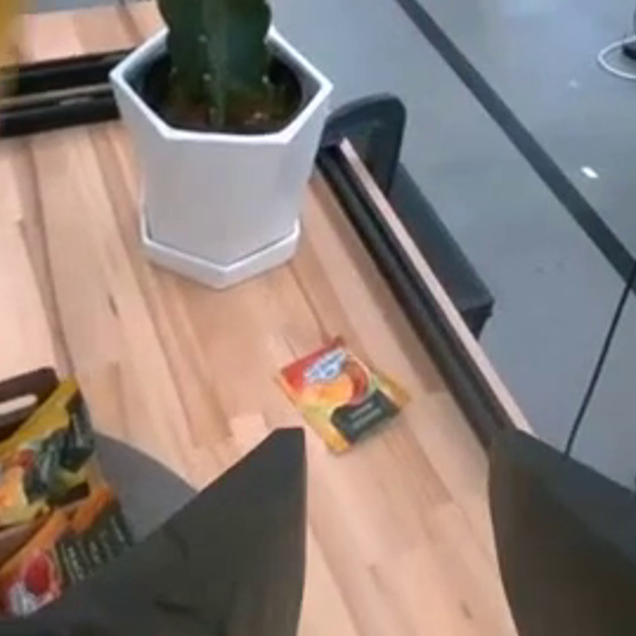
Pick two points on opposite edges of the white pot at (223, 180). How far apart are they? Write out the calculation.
Actual size ≈ 11.7 cm
Edges: (138, 159), (313, 159)
Size in pixels = 313 − 138 = 175 px
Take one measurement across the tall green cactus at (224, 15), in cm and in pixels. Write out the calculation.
Actual size ≈ 6.5 cm
Edges: (161, 15), (270, 15)
Size in pixels = 270 − 161 = 109 px
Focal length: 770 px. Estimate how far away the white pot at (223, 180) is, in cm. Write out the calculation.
Depth = focal length × actual size ÷ size in pixels = 770 × 11.7 ÷ 175 = 51.5 cm
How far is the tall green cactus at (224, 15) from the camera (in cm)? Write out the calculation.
Depth = focal length × actual size ÷ size in pixels = 770 × 6.5 ÷ 109 = 45.9 cm
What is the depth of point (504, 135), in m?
2.105
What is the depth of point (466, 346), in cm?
55.2
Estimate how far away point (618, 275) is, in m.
1.825
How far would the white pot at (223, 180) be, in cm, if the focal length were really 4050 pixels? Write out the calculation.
Depth = focal length × actual size ÷ size in pixels = 4050 × 11.7 ÷ 175 = 270.8 cm
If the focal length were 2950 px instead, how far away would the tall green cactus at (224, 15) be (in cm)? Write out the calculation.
Depth = focal length × actual size ÷ size in pixels = 2950 × 6.5 ÷ 109 = 175.9 cm
